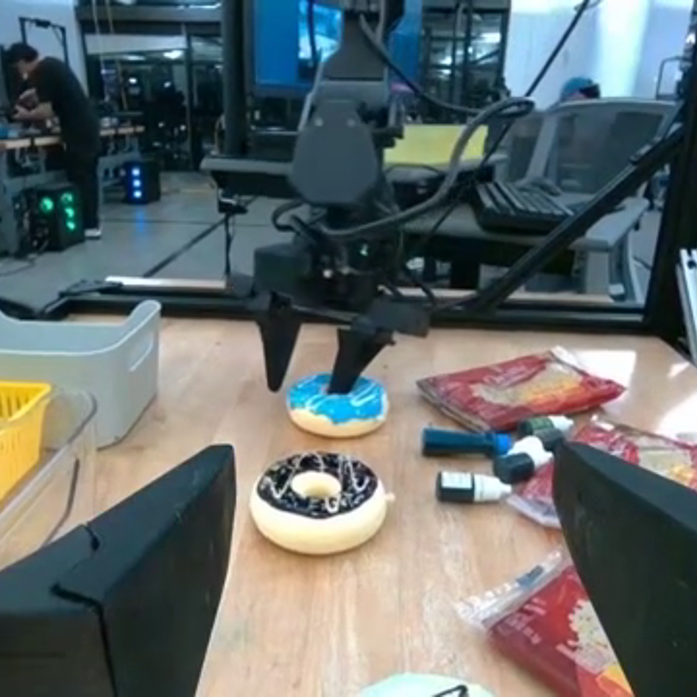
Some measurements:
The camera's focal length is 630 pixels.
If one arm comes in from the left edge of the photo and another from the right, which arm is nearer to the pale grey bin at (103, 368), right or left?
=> left
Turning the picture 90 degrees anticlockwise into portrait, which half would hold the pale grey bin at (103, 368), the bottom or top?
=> bottom
